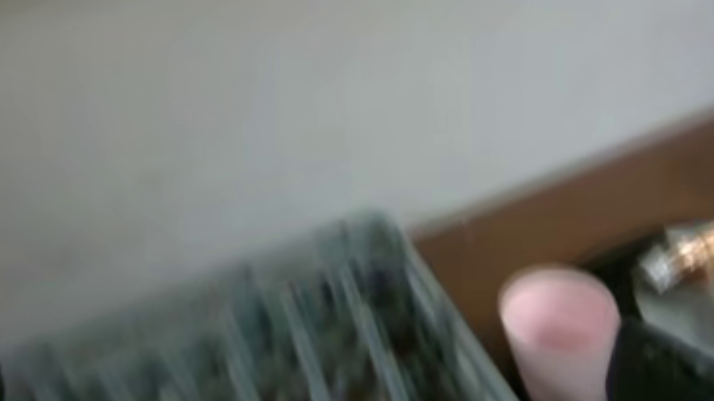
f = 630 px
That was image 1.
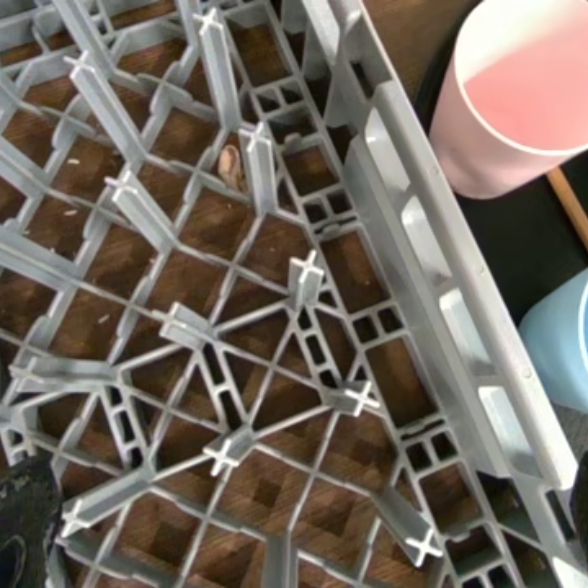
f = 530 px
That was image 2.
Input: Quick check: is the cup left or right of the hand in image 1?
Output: right
